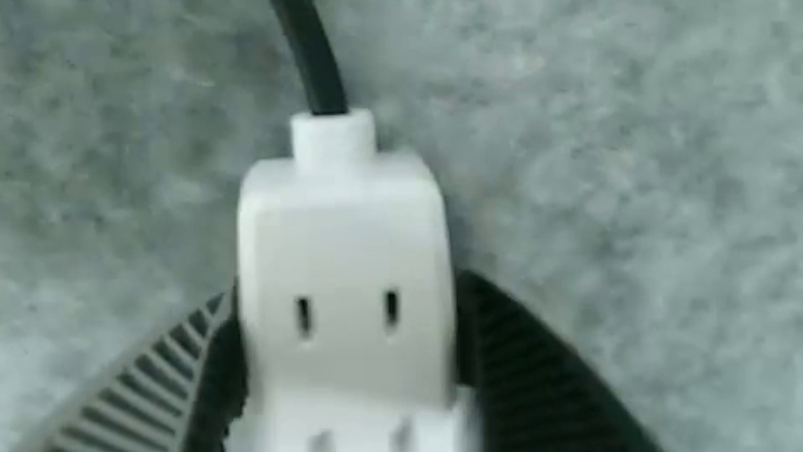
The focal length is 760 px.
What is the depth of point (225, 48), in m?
0.116
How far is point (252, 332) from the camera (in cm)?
11.2
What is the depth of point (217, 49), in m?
0.116
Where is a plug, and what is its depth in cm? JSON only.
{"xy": [344, 254], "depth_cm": 10.9}
